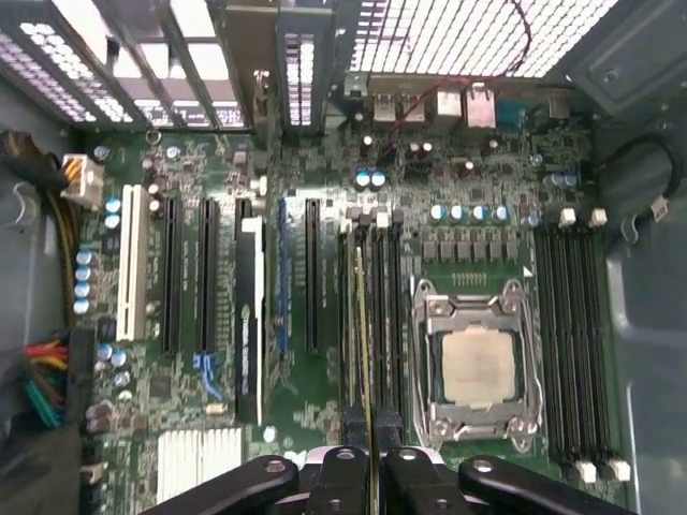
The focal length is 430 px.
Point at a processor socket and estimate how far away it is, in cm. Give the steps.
Location: (476, 383)
Edge pixels: (474, 438), (477, 296)
Size in pixels = √((477 − 474)² + (438 − 296)²) = 142 px
Real size ≈ 8.2 cm
Depth = focal length × real size / size in pixels = 430 × 8.2 / 142 = 24.8 cm
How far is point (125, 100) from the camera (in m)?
0.220
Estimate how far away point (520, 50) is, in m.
0.217
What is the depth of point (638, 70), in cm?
20.1
